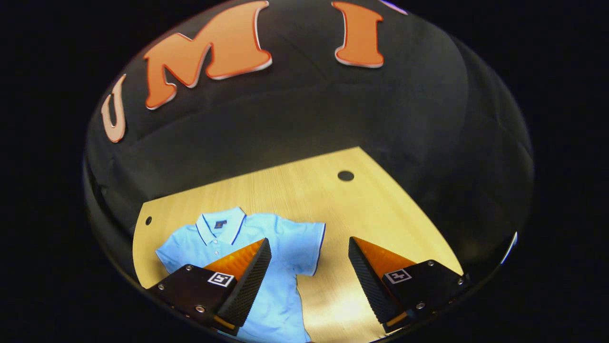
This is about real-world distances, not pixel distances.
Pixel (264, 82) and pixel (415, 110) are 0.488m apart.
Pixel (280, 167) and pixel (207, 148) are 0.265m apart.
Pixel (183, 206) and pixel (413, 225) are 0.711m apart.
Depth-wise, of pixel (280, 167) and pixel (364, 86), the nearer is pixel (364, 86).
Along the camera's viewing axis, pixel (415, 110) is 0.386m out.
